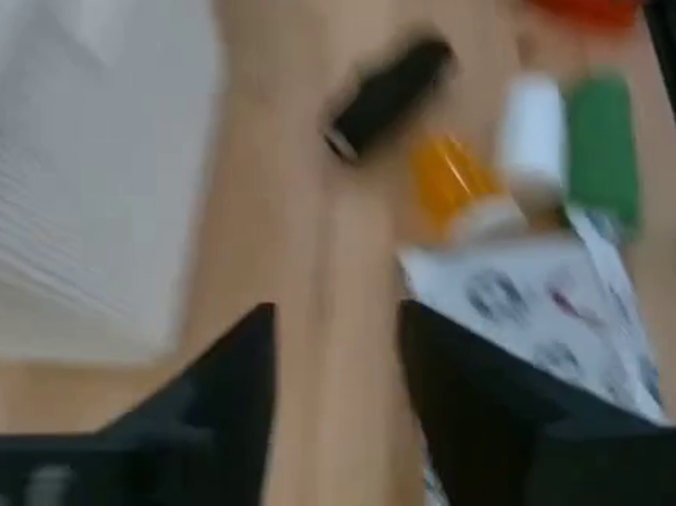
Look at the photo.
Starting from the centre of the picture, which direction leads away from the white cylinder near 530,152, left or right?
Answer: left
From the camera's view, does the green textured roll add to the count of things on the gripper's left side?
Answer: no
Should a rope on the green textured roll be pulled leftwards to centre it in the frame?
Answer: yes
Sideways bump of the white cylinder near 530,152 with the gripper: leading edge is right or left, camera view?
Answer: right
